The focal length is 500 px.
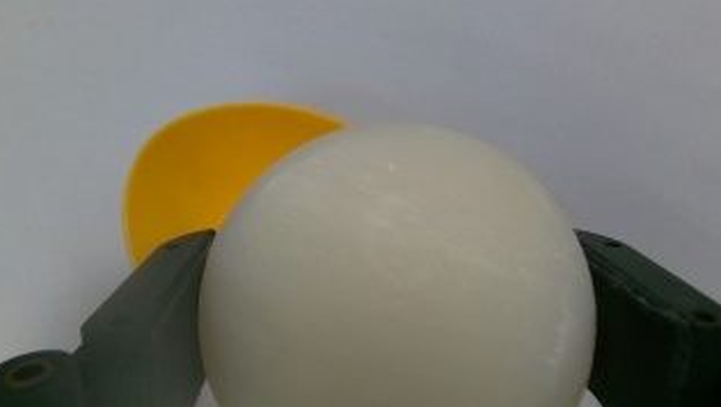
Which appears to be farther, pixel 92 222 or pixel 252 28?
pixel 252 28

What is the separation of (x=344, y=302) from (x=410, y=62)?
0.156 m

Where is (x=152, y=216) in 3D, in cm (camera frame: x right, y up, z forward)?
(-6.0, -0.4, 14.1)

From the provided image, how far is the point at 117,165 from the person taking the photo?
20.7 centimetres

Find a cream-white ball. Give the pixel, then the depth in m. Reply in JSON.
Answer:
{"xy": [397, 309], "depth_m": 0.070}

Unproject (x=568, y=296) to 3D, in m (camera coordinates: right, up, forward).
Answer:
(0.032, -0.014, 0.076)

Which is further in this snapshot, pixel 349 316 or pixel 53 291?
pixel 53 291

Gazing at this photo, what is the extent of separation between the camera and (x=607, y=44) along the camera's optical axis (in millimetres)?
200

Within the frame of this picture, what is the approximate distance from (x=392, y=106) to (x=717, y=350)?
0.151m

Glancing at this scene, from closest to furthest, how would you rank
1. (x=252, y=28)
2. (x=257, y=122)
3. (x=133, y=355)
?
(x=133, y=355)
(x=257, y=122)
(x=252, y=28)

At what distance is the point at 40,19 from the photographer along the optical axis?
0.788 feet

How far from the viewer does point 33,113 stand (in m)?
0.221

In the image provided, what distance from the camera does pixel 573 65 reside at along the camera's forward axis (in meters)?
0.199

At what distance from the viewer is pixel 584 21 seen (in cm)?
20.5

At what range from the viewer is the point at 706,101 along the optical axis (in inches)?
7.40

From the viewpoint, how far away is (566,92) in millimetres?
196

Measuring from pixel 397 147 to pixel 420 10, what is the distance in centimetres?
15.4
